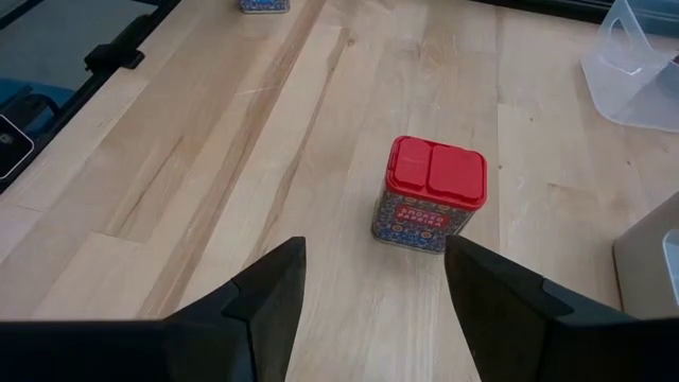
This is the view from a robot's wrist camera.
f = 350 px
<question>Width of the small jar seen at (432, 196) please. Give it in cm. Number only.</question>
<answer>6.1</answer>
